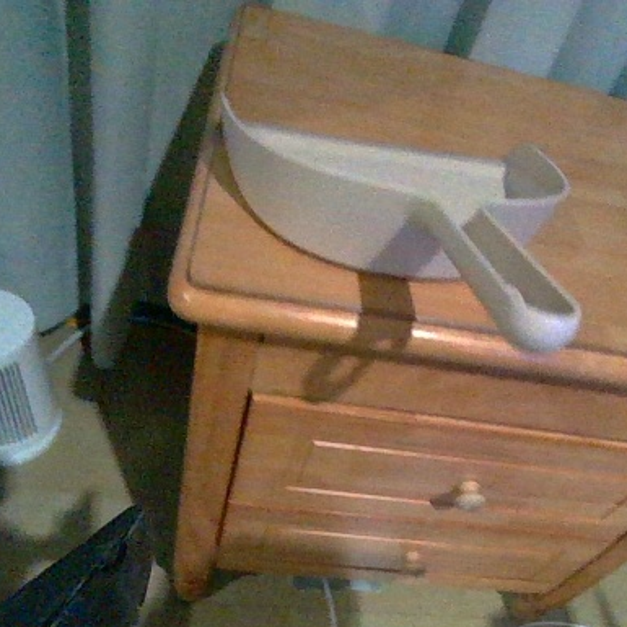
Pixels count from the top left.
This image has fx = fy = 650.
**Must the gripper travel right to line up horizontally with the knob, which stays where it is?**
yep

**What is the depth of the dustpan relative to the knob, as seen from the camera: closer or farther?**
closer

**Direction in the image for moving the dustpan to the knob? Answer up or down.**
down

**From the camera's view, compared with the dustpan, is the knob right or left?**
right

